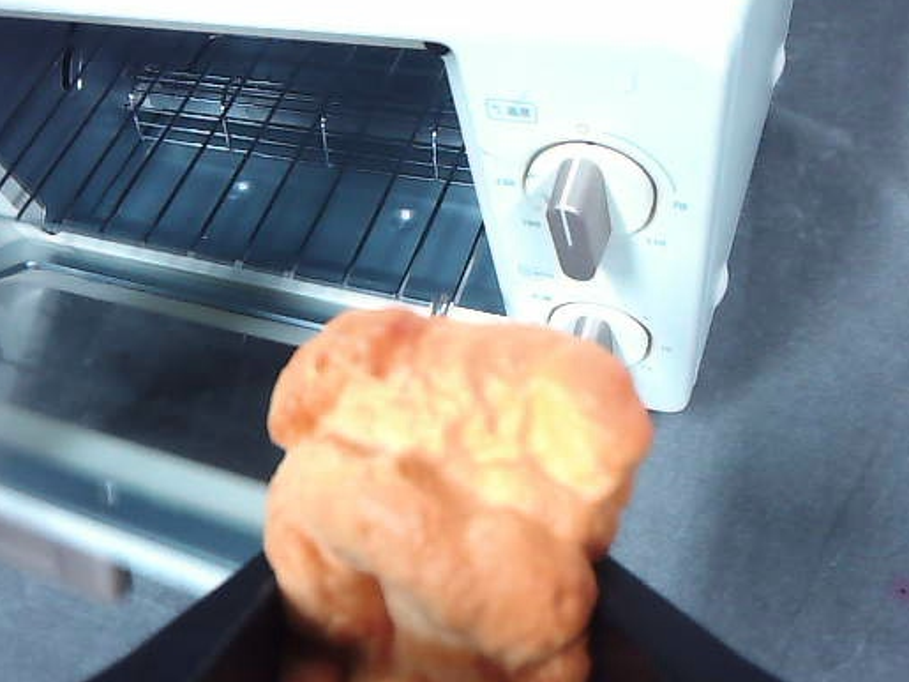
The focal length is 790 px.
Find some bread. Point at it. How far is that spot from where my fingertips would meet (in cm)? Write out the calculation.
Where the fingertips would meet: at (433, 561), depth ≈ 12.3 cm
Bread: at (459, 460), depth ≈ 9.6 cm
Forward = object depth - fingertip depth = 9.6 - 12.3 = -2.7 cm
Right of the fingertips ≈ 0.3 cm
Down from the fingertips ≈ -1.9 cm
Distance = √(forward² + right² + down²) = √((-2.7)² + 0.3² + (-1.9)²) = 3.3 cm
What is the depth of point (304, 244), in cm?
42.9
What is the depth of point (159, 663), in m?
0.08
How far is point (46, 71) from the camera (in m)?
0.41
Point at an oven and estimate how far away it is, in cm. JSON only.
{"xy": [627, 55], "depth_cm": 17.7}
